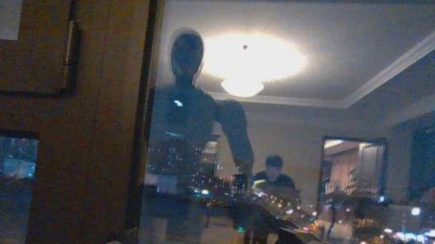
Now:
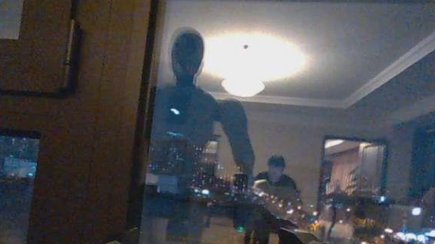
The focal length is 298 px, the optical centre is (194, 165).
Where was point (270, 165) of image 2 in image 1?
[269, 165]
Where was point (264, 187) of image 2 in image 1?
[263, 187]
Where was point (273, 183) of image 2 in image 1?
[273, 183]
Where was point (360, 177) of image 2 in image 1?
[359, 177]
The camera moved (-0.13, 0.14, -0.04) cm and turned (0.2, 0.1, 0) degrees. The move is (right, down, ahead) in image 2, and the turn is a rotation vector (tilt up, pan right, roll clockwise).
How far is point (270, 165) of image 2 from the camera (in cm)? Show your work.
Same point in image 1: (269, 165)
Lens distortion: small
With the camera's turn undone = (269, 165) rotated by (-0.2, -0.1, 0) degrees = (268, 166)
Shift in x = 268 - 270 = -2 px, too small to triangulate
Depth by eye ~ 21.7 cm
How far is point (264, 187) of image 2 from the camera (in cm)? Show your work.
Same point in image 1: (263, 187)
Lens distortion: small
With the camera's turn undone = (263, 187) rotated by (-0.2, -0.1, 0) degrees = (262, 188)
Shift in x = 262 - 264 = -2 px, too small to triangulate
Depth by eye ~ 21.9 cm
